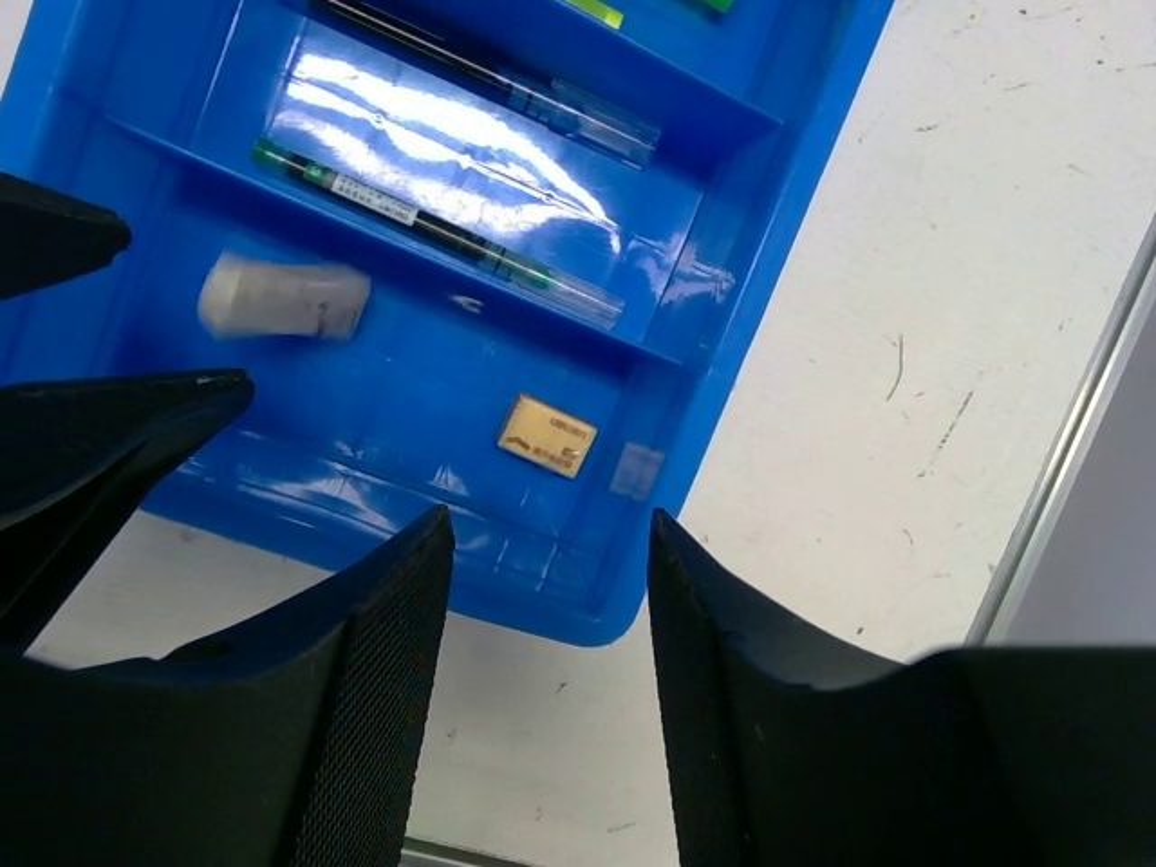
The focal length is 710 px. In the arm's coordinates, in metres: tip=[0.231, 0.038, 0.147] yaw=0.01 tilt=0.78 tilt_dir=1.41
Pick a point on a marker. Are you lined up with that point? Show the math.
Marker: pixel (564, 289)
Where the gripper would land if it went straight down: (506, 449)
Offset right in the picture ≈ 0.022 m
Offset up in the picture ≈ 0.061 m
Picture right, in the arm's axes = (cos(yaw), sin(yaw)) = (cos(0.01), sin(0.01)) = (1.000, 0.010)
Picture up, in the arm's axes = (-sin(yaw), cos(yaw)) = (-0.010, 1.000)
Move = offset right × picture right + offset up × picture up = 0.022 × (1.000, 0.010) + 0.061 × (-0.010, 1.000) = (0.021, 0.061) m
Target = tip + move = (0.231, 0.038) + (0.021, 0.061) = (0.252, 0.099) m
Length of the move = √(0.021² + 0.061²) = 0.065 m
Lined up (within 0.02 m)? 0.065 ≥ 0.02, so no
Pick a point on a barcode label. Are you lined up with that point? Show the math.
Barcode label: pixel (347, 188)
Where the gripper would land if it went straight down: (506, 449)
Offset right in the picture ≈ -0.056 m
Offset up in the picture ≈ 0.094 m
Picture right, in the arm's axes = (cos(yaw), sin(yaw)) = (cos(0.01), sin(0.01)) = (1.000, 0.010)
Picture up, in the arm's axes = (-sin(yaw), cos(yaw)) = (-0.010, 1.000)
Move = offset right × picture right + offset up × picture up = -0.056 × (1.000, 0.010) + 0.094 × (-0.010, 1.000) = (-0.057, 0.093) m
Target = tip + move = (0.231, 0.038) + (-0.057, 0.093) = (0.174, 0.131) m
Length of the move = √((-0.057)² + 0.093²) = 0.109 m
Lined up (within 0.02 m)? 0.109 ≥ 0.02, so no
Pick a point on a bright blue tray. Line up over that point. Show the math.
Bright blue tray: pixel (138, 103)
Where the gripper would land if it went straight down: (506, 449)
Offset right in the picture ≈ -0.110 m
Offset up in the picture ≈ 0.107 m
Picture right, in the arm's axes = (cos(yaw), sin(yaw)) = (cos(0.01), sin(0.01)) = (1.000, 0.010)
Picture up, in the arm's axes = (-sin(yaw), cos(yaw)) = (-0.010, 1.000)
Move = offset right × picture right + offset up × picture up = -0.110 × (1.000, 0.010) + 0.107 × (-0.010, 1.000) = (-0.111, 0.106) m
Target = tip + move = (0.231, 0.038) + (-0.111, 0.106) = (0.120, 0.144) m
Length of the move = √((-0.111)² + 0.106²) = 0.153 m
Lined up before moving (within 0.02 m)? 0.153 ≥ 0.02, so no
